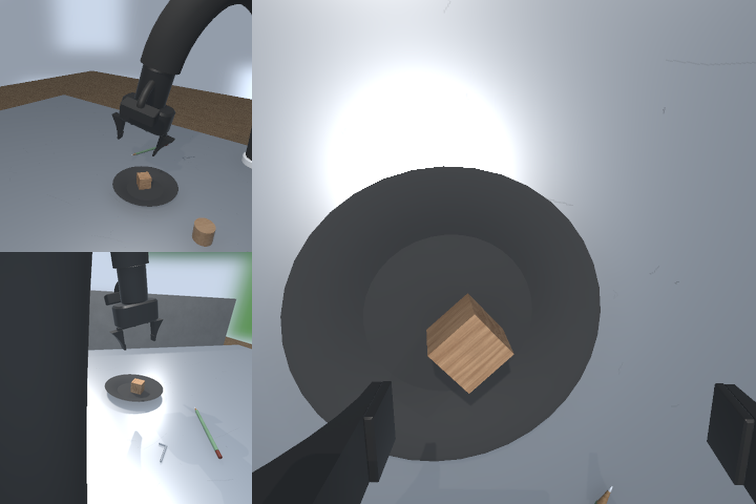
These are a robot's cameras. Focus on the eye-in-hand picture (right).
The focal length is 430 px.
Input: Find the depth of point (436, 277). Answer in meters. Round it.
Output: I'd say 0.22 m.
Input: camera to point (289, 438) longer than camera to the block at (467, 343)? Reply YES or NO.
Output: YES
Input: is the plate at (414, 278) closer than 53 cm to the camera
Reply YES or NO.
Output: YES
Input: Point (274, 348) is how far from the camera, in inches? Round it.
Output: Its depth is about 8 in.
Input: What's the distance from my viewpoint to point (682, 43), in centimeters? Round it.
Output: Depth: 22 cm.
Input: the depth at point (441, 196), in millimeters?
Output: I'd say 200 mm.
